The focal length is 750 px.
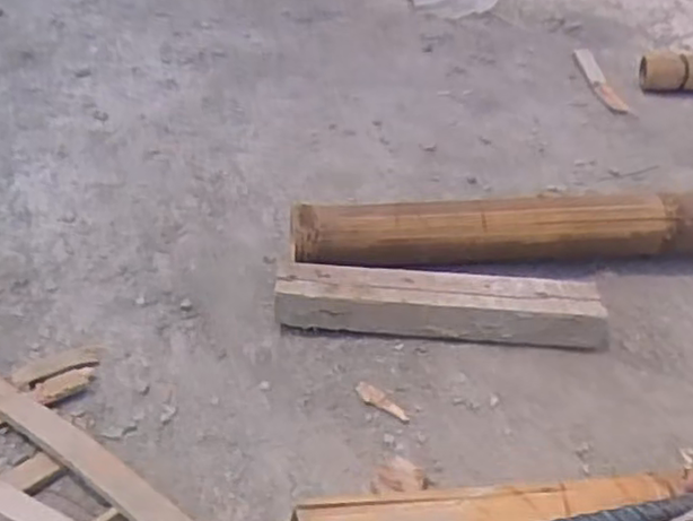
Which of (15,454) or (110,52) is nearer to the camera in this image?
(15,454)

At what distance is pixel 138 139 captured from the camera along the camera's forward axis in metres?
0.946

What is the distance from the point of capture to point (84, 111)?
3.302 feet

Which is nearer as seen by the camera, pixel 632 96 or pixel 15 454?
pixel 15 454

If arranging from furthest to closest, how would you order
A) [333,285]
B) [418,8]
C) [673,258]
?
[418,8] > [673,258] > [333,285]

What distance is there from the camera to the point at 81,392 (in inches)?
24.49

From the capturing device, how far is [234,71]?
1.112 meters

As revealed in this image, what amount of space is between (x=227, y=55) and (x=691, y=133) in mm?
685

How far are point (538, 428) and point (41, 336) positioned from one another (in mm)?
445

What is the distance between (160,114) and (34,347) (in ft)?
1.424

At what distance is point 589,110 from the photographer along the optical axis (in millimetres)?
1064

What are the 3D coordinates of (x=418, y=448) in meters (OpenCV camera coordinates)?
(0.057, 0.149, 0.597)

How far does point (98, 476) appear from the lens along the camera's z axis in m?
0.523

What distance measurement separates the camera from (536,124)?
1.012m

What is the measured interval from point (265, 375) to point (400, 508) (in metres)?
0.203

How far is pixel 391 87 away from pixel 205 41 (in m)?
0.320

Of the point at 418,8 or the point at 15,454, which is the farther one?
the point at 418,8

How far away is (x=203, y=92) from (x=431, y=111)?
12.73 inches

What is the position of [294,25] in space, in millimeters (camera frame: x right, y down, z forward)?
(-90, -401, 1270)

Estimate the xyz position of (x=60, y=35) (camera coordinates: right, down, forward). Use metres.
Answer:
(-0.456, -0.358, 1.179)

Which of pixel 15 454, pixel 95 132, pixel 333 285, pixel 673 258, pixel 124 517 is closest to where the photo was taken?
pixel 124 517

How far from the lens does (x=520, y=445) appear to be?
0.606 m

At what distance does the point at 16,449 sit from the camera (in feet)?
1.903
